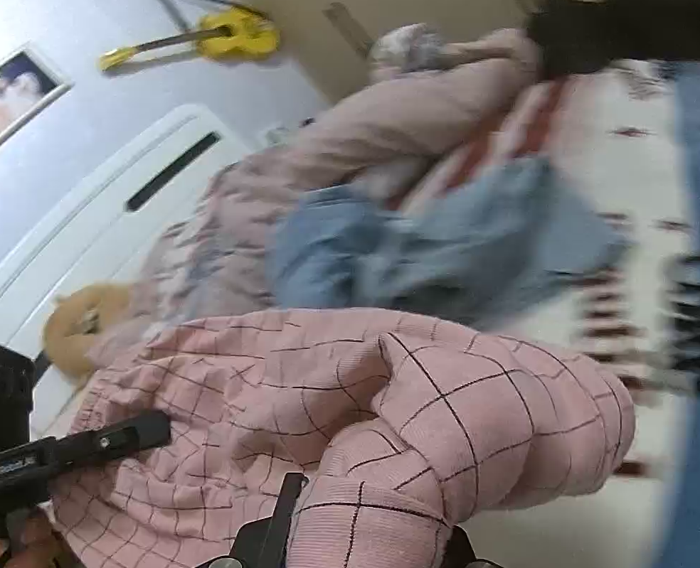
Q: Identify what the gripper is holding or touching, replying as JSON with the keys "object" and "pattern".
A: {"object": "garment", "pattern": "dark grid lines on pink"}
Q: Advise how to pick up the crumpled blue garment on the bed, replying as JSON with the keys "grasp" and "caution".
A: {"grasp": "pinch a raised fold of the fabric and lift it slowly", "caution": "avoid catching the bedding underneath"}
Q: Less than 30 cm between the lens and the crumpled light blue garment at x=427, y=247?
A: No.
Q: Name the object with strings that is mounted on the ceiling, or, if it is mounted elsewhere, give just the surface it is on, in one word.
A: Wall
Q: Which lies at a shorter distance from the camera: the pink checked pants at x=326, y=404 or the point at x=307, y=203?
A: The pink checked pants at x=326, y=404 is the nearer one.
